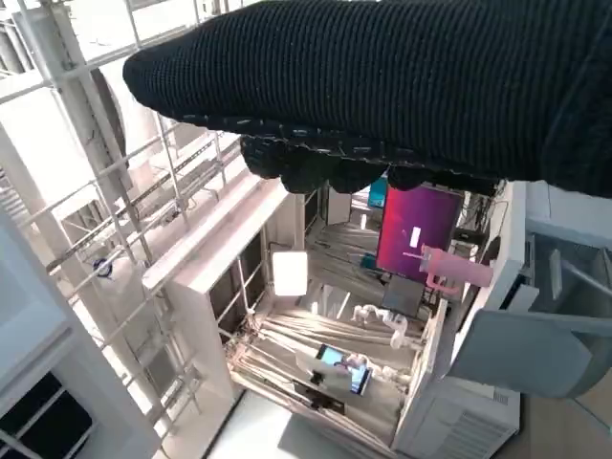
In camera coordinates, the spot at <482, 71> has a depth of 5.9 cm.
